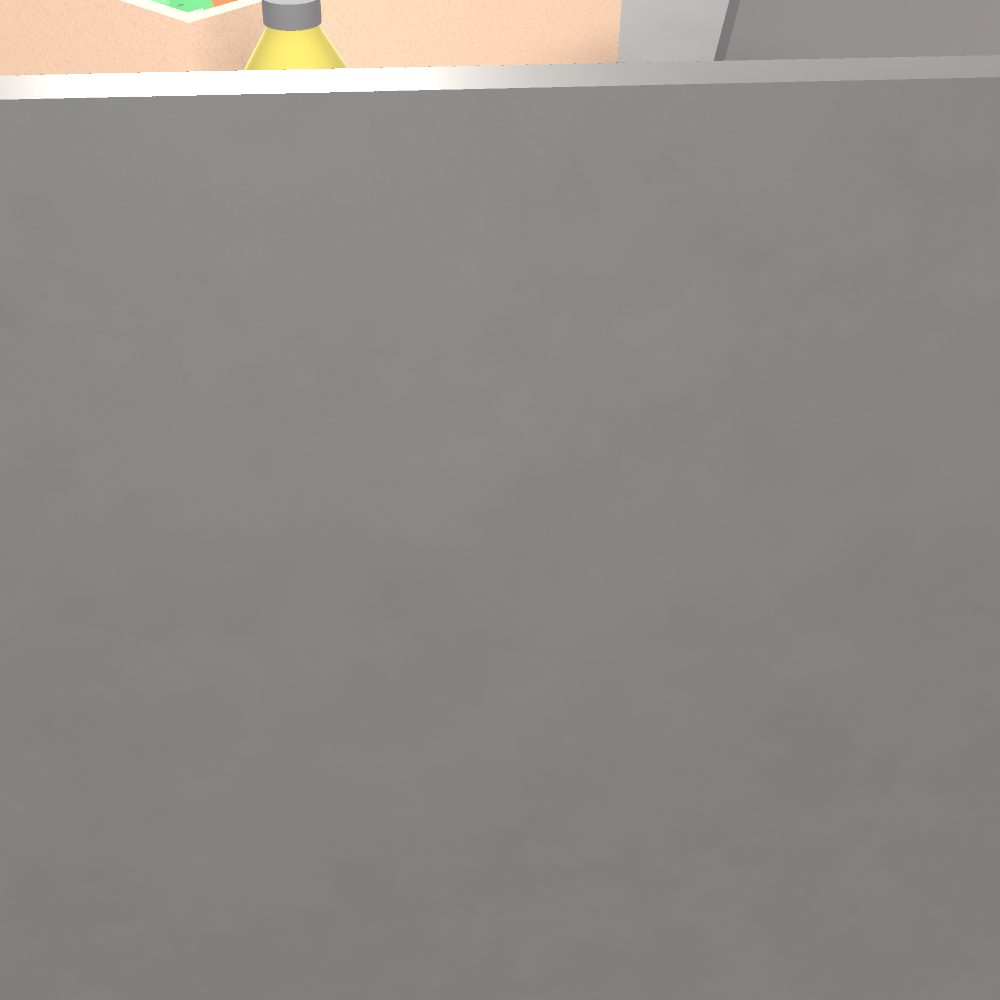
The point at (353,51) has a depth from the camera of 78.8 centimetres.
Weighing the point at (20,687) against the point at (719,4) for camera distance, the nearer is the point at (20,687).
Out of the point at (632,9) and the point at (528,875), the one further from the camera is the point at (632,9).
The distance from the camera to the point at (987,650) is 56.4 centimetres.
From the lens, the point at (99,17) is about 73.5 centimetres away.
